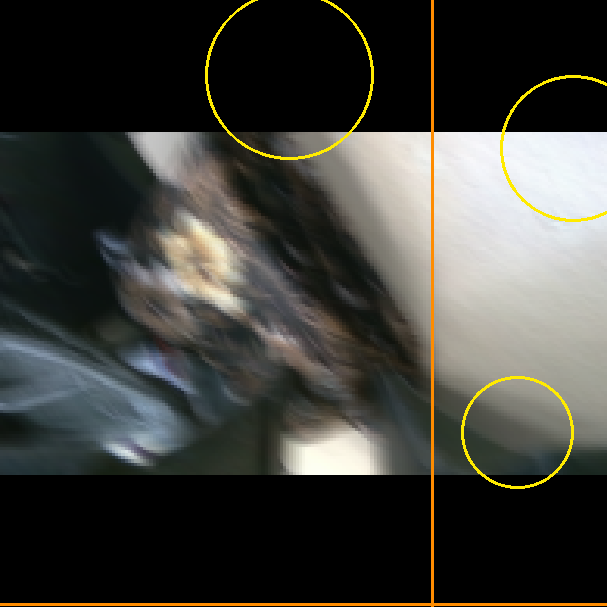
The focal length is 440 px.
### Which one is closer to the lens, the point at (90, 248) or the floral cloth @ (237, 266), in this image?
floral cloth @ (237, 266)

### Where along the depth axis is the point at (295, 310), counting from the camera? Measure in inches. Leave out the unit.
5

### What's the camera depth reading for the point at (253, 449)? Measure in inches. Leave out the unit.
3

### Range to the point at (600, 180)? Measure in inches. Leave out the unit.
3

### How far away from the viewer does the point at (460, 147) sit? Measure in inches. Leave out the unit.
4

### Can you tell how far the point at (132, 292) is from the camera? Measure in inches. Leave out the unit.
6

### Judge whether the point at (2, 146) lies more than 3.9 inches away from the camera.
Yes

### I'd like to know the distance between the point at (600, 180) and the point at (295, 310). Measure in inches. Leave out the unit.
3

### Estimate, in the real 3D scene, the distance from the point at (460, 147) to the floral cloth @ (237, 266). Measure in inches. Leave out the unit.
3

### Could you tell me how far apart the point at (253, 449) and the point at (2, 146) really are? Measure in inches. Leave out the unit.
7

